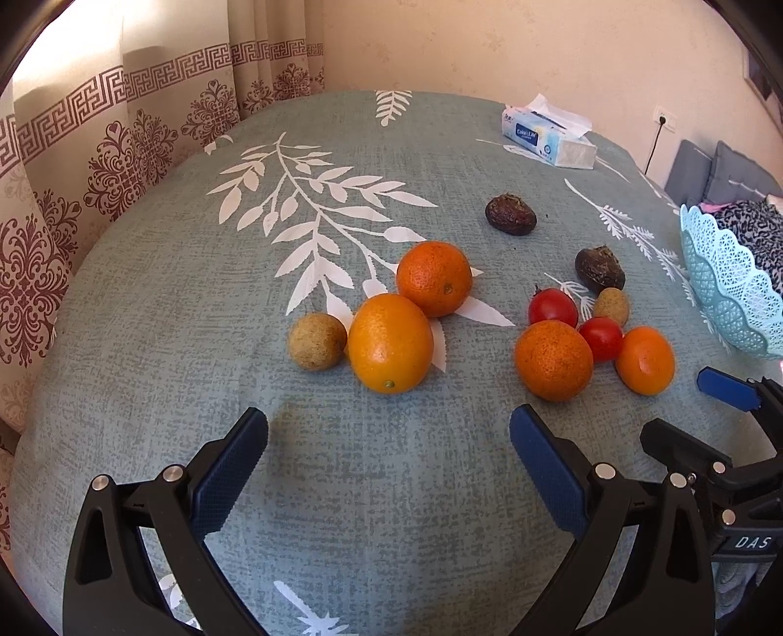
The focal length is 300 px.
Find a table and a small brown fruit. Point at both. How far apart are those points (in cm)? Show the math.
Table: at (342, 513), depth ≈ 9.7 cm
Small brown fruit: at (317, 341), depth ≈ 12.4 cm
Gap in the image plane ≈ 6.6 cm
Depth gap = 12.4 - 9.7 = 2.7 cm
Straight-line distance = sqrt(gap in the image plane^2 + depth gap^2) = sqrt(6.6^2 + 2.7^2) = 7.1 cm
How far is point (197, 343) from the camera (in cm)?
14.0
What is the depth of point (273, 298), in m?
0.17
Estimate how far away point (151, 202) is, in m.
0.22
